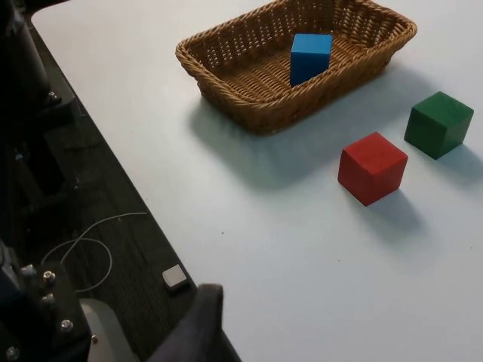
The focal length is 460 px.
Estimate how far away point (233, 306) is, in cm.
42.4
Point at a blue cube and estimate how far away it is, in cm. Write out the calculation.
Location: (309, 56)
Opposite edges: (290, 59), (329, 60)
Apparent span = √((329 - 290)² + (60 - 59)²) = 39 px
Real span ≈ 5.0 cm
Depth = focal length × real span / apparent span = 460 × 5.0 / 39 = 59.0 cm
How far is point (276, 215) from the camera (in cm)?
49.6
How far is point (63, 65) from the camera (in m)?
0.723
